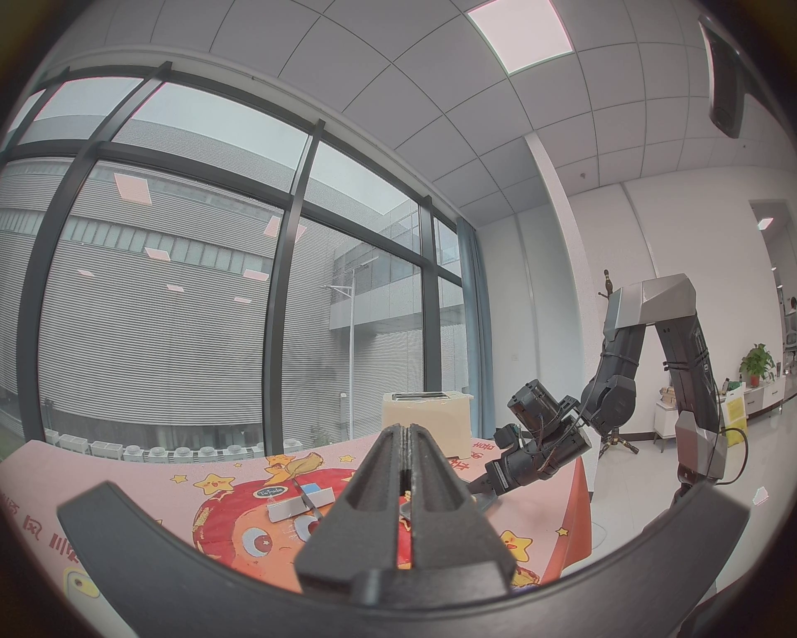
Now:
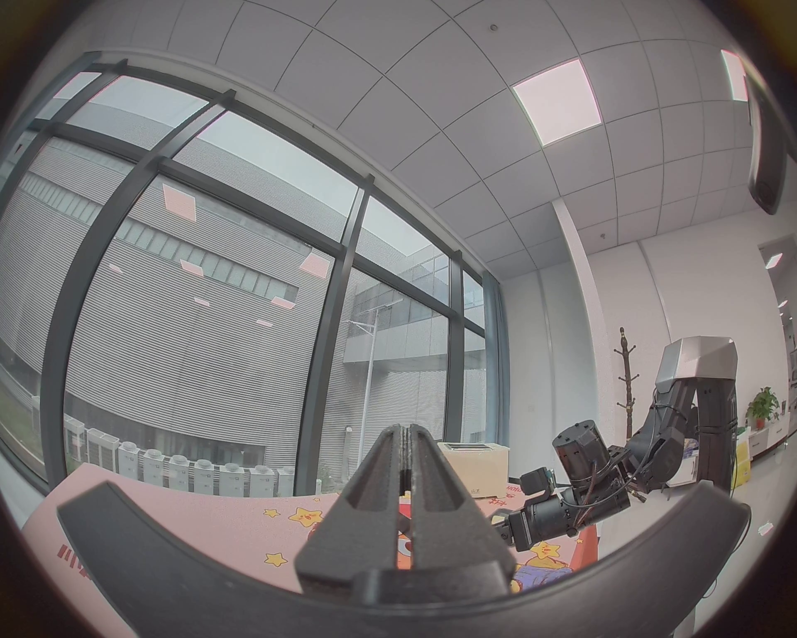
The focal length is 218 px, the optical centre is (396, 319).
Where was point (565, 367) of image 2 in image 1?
[548, 313]
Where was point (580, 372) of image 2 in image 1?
[564, 319]
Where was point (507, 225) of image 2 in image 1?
[478, 165]
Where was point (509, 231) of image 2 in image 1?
[481, 171]
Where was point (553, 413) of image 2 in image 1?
[537, 361]
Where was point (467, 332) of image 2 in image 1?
[442, 280]
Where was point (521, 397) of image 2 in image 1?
[503, 347]
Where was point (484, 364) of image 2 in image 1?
[464, 315]
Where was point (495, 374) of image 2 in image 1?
[474, 324]
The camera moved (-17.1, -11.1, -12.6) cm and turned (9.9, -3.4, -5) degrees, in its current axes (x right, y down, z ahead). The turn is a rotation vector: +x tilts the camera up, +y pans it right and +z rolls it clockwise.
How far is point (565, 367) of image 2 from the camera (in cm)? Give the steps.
Same point in image 1: (548, 313)
Lens distortion: too large to triangulate
Depth by eye ≈ 212.6 cm
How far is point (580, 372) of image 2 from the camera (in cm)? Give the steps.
Same point in image 1: (564, 319)
Lens distortion: too large to triangulate
Depth by eye ≈ 199.2 cm
